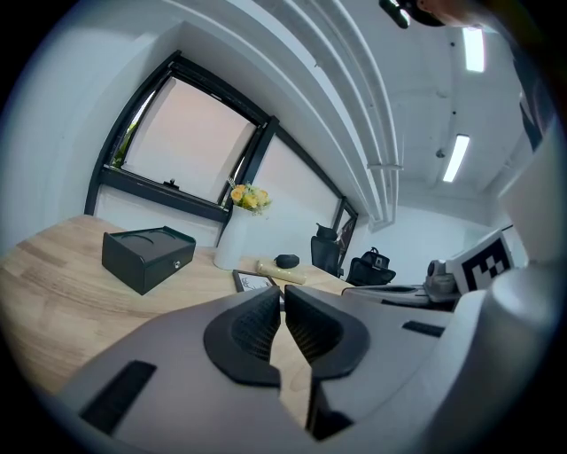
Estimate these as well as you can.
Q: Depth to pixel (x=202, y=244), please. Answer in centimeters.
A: about 87.3cm
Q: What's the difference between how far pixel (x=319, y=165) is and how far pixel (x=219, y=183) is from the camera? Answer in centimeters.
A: about 54.0cm
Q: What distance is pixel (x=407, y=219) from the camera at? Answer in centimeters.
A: about 248.3cm
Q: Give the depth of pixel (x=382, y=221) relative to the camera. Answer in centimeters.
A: about 284.7cm
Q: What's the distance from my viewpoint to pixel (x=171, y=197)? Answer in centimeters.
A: about 65.2cm
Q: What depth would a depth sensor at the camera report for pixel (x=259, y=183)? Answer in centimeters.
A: about 109.3cm
